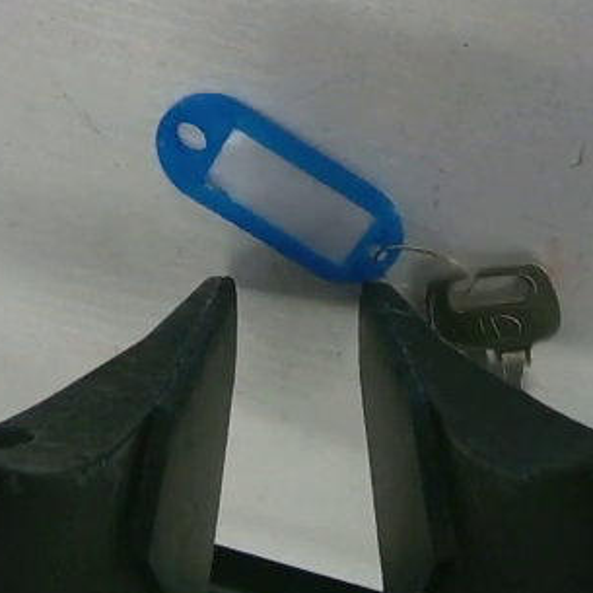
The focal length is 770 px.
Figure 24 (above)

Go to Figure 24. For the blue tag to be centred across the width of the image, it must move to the right.
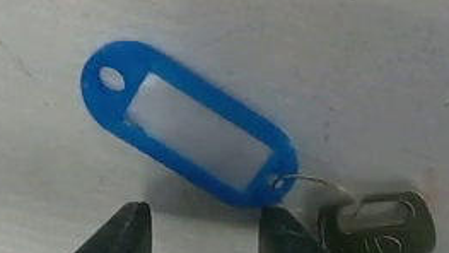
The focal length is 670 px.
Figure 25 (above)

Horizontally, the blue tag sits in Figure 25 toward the left.
